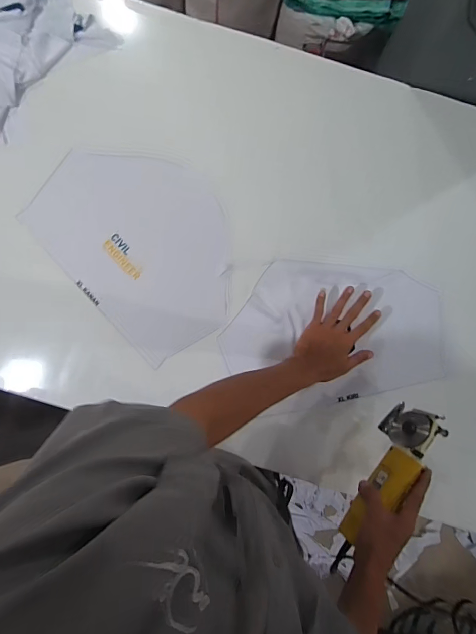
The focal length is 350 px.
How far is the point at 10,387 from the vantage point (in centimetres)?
65.8

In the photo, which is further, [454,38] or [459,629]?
[459,629]

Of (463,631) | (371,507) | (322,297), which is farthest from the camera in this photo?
(463,631)

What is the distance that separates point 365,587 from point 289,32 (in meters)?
1.359

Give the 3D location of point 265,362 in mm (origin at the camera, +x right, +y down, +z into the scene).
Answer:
(52, 87, 663)

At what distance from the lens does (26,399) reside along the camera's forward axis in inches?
25.90

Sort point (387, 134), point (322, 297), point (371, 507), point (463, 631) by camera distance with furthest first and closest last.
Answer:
point (463, 631) > point (387, 134) > point (322, 297) > point (371, 507)

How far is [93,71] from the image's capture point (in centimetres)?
69.2

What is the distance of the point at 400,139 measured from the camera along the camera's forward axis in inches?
27.79

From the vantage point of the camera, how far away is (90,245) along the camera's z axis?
0.666 meters

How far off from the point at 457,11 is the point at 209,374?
0.714 meters

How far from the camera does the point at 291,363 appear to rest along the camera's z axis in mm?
592

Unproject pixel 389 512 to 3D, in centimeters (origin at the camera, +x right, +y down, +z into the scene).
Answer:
(22.7, 29.4, 52.6)

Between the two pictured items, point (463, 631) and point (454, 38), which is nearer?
point (454, 38)

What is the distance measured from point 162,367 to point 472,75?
0.778m

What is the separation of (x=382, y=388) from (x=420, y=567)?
1.236 m

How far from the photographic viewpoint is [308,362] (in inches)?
23.79

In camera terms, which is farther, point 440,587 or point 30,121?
point 440,587

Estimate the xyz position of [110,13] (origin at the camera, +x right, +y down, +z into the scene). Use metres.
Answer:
(-0.245, -0.587, 0.677)

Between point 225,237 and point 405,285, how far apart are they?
1.144ft

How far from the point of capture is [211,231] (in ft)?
2.171

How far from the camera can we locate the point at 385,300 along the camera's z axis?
26.51 inches

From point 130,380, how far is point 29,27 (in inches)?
27.02
